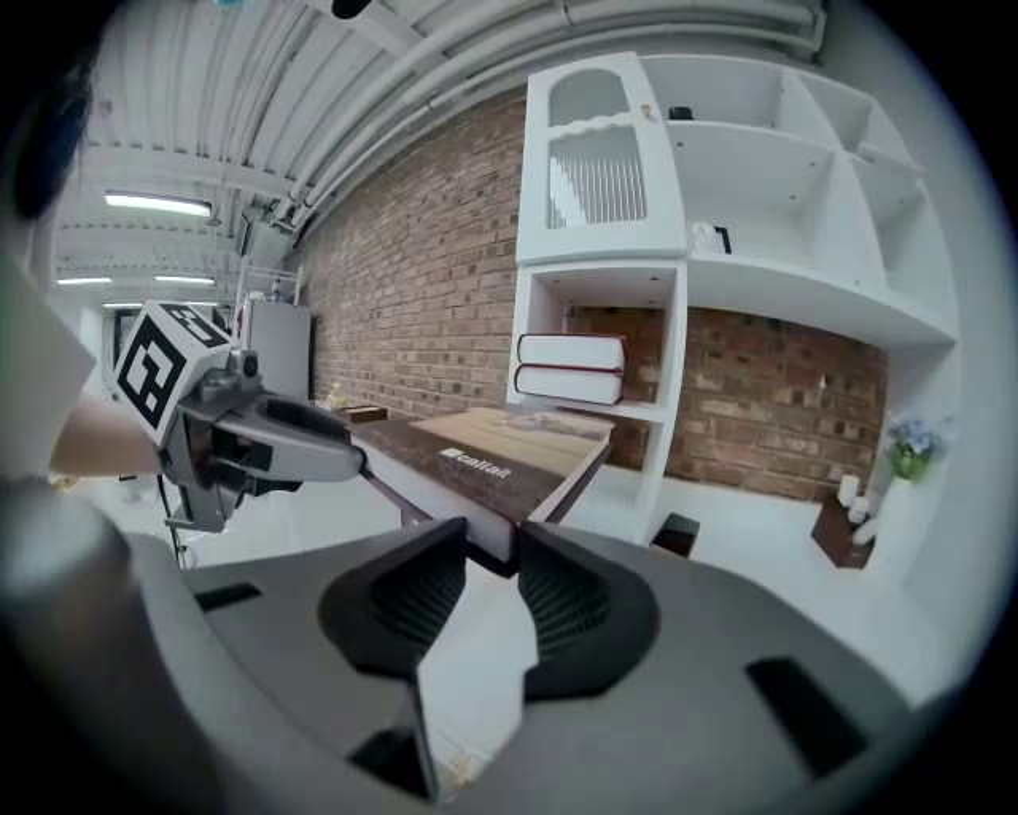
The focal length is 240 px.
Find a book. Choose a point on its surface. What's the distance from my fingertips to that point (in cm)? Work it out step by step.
Where the fingertips would meet: at (483, 519), depth: about 10.7 cm
Book: at (535, 381), depth: about 40.1 cm
Forward = object depth - fingertip depth = 40.1 - 10.7 = 29.4 cm
Right of the fingertips: about 7.0 cm
Down from the fingertips: about -9.5 cm
Total distance = sqrt(forward^2 + right^2 + down^2) = sqrt(29.4^2 + 7.0^2 + (-9.5)^2) = 31.7 cm
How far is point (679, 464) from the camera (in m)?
0.556
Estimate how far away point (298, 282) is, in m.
1.838
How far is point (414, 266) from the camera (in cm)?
102.4
